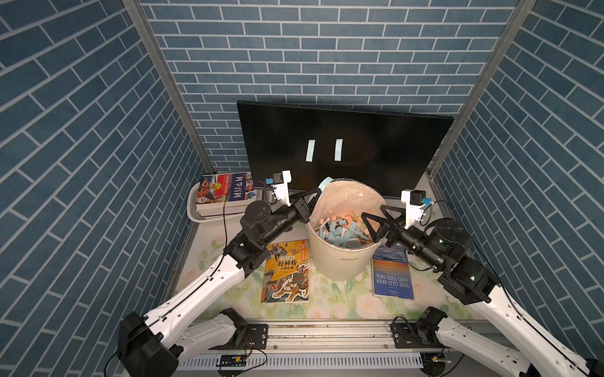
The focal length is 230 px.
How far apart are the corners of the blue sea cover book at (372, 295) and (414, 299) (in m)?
0.151
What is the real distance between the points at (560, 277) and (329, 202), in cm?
67.7
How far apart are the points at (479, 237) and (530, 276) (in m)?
0.233
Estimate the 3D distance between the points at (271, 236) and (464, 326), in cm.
55.9
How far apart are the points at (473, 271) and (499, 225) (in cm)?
49.7
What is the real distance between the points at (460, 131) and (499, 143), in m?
0.240
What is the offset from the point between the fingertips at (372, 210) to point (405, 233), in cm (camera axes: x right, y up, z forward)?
5.7, -4.9, -7.9
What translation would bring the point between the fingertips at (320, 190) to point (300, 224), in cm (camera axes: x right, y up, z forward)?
-5.3, -9.0, -3.5
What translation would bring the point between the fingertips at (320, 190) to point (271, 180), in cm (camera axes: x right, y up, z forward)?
-12.2, 2.3, -6.8
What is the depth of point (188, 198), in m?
1.008
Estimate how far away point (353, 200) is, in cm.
83.5
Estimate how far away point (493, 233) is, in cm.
86.1
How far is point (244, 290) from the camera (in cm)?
84.6
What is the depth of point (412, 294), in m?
0.831
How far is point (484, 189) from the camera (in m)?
0.898
